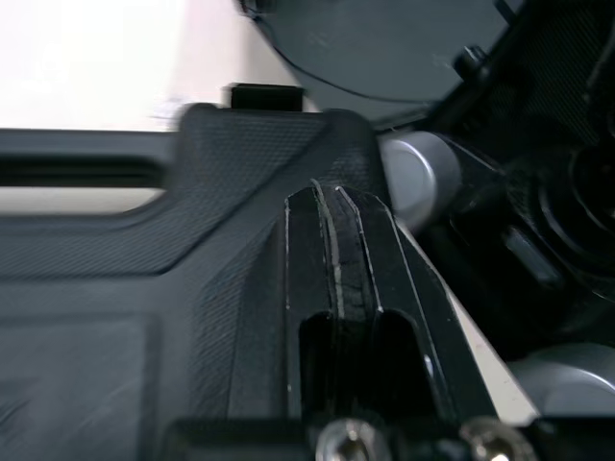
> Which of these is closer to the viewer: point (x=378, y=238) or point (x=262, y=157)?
Point (x=378, y=238).
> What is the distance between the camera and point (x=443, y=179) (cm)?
About 33.6 cm.
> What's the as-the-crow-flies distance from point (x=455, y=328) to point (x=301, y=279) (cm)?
About 2.5 cm.
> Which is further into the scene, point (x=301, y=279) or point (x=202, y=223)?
Point (x=202, y=223).
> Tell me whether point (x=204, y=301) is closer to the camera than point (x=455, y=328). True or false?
False.
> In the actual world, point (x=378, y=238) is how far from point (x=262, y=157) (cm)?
About 5.5 cm.
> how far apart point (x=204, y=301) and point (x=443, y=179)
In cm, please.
About 29.3 cm.
